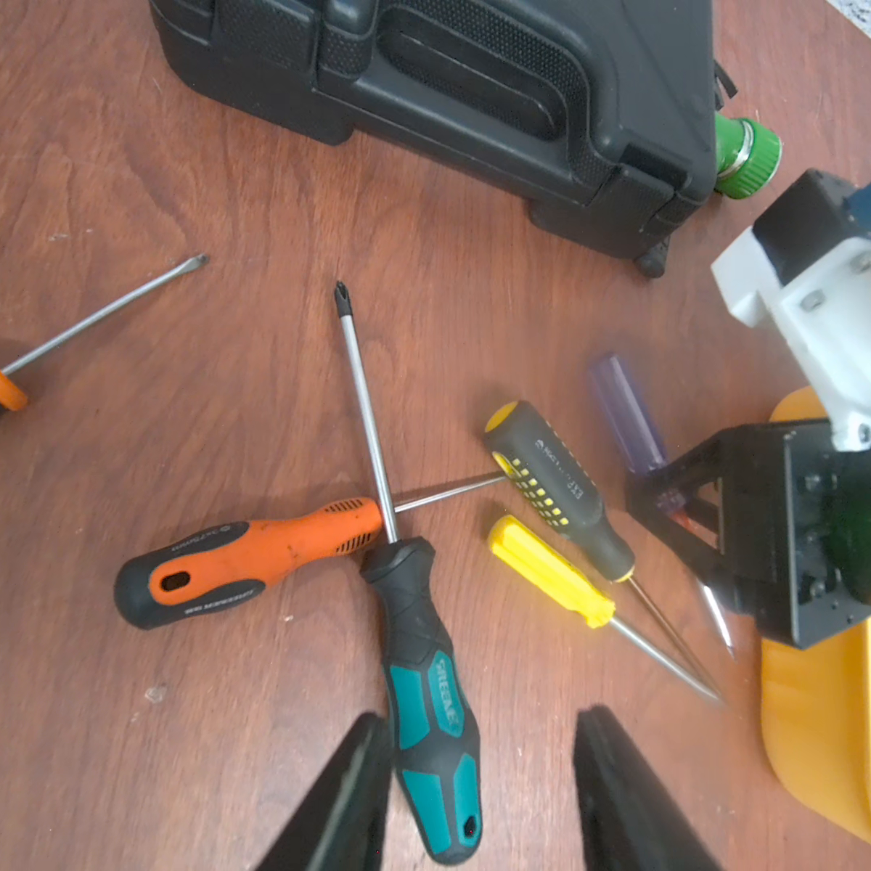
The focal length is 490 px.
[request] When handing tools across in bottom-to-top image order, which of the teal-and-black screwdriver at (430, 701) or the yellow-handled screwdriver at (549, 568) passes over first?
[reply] the teal-and-black screwdriver
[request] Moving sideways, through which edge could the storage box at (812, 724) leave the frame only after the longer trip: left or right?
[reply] left
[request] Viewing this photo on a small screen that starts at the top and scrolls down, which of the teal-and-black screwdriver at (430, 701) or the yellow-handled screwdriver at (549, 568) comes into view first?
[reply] the yellow-handled screwdriver
